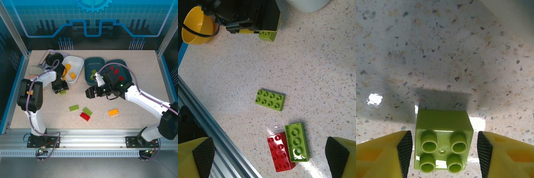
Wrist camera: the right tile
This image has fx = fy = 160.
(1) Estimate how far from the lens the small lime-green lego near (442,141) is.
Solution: I'd say 8.5 cm.
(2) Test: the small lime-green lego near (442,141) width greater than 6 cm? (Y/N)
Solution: N.
